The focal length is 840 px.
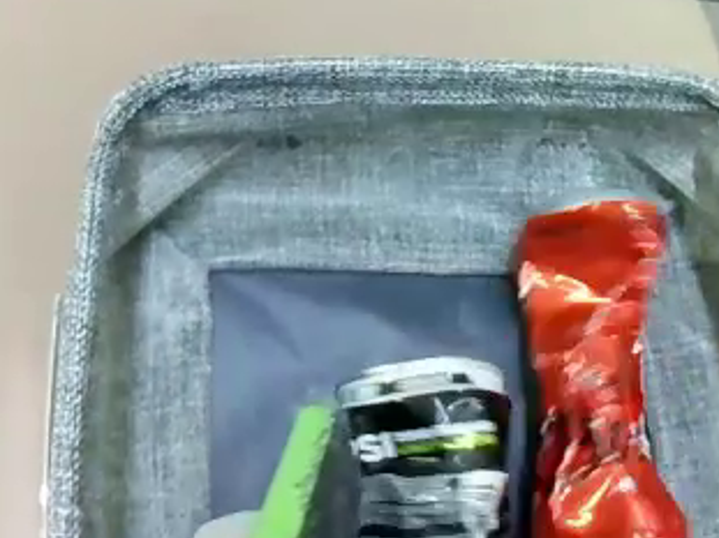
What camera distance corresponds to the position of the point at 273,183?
29.5 centimetres

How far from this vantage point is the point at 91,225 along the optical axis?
0.226m

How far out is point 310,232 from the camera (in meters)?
0.302

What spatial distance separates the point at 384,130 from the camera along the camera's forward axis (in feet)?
0.935

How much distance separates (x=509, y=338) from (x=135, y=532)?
14.8cm

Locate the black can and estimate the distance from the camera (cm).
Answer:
(419, 534), 23.1 cm

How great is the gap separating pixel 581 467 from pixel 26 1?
0.313 metres

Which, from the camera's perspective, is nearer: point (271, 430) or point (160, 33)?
point (271, 430)

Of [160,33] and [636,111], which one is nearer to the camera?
[636,111]

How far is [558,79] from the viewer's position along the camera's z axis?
0.264 metres

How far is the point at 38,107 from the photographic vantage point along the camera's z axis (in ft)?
1.101

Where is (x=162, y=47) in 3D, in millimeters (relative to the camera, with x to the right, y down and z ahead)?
(-87, -96, 353)

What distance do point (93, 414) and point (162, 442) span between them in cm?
5.7

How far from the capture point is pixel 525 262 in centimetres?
26.7

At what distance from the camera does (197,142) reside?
27.2 centimetres

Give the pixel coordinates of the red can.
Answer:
(597, 384)

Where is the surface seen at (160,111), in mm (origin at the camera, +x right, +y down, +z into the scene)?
(-63, -49, 257)

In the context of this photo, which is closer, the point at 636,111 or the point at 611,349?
the point at 611,349

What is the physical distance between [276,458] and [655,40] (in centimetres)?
26.1
